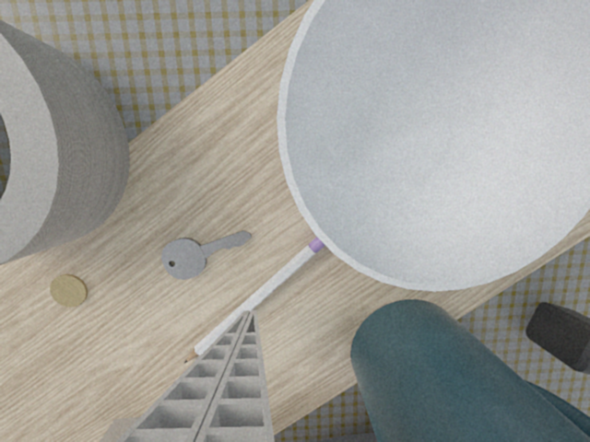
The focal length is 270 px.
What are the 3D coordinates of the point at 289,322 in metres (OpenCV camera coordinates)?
(-0.004, 0.066, 0.172)

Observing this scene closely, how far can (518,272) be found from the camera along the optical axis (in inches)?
6.73

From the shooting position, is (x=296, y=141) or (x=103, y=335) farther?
(x=103, y=335)

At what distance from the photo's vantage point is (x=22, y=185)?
0.338 feet

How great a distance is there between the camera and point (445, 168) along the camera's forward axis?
15.2 cm

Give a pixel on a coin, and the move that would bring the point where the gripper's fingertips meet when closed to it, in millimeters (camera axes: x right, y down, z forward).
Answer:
(68, 290), offset (-112, -11, 16)

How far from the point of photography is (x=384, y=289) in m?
0.170

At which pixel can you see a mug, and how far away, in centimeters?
[449, 384], 10.8 centimeters

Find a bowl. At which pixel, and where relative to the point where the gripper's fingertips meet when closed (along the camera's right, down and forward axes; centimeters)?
[439,133], offset (10.4, -10.2, 0.5)

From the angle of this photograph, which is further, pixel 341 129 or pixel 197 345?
pixel 197 345

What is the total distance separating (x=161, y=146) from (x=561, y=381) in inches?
12.18

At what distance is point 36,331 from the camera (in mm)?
167

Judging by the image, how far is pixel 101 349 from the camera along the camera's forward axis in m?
0.171

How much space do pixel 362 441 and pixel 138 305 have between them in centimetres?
16.7

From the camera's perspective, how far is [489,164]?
0.144m

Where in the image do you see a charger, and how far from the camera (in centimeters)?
[561, 334], 15.6 centimeters

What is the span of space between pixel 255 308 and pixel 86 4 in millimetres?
187

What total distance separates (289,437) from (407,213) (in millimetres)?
178

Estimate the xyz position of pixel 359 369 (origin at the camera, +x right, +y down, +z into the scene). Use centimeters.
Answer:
(3.8, 8.8, 15.7)

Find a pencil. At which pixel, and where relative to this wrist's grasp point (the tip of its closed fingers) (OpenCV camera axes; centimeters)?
[259,295], offset (0.2, -0.8, 1.6)

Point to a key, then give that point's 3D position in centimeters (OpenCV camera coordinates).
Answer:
(196, 253), at (-5.8, 1.9, 15.7)

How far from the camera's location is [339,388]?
0.183m
